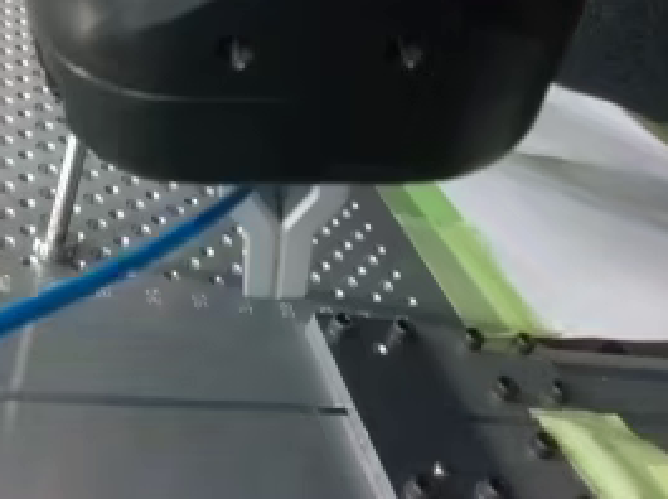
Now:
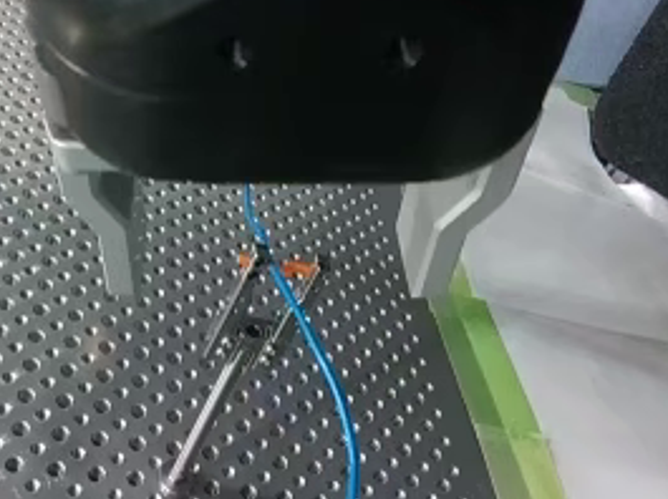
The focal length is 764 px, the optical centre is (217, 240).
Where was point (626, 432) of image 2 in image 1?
[551, 228]
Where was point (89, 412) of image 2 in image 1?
out of view
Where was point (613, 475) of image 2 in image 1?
[546, 258]
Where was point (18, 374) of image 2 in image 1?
out of view
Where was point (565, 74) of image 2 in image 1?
out of view
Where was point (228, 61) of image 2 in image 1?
on the gripper
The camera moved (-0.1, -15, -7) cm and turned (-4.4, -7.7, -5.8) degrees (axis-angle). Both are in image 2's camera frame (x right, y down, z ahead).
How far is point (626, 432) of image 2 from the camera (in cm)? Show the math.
In image 1: (551, 228)
Lens distortion: small
Without the rotation = (551, 228) rotated by (4.4, 7.7, 5.8) degrees = (685, 208)
Disparity in y = 208 − 432 = -224 px
Pixels from centre = 208 − 240 = -32 px
Depth = (focal length × move down − pixels from centre × move ahead) ÷ disparity = (764 × (-15) − (-32) × (-7)) ÷ (-224) = (-11460 − 224) ÷ (-224) = -11684 ÷ (-224) = 52.2 cm
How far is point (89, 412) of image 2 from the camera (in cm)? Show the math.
In image 1: out of view, so can't triangulate
Estimated depth ≈ 40.6 cm
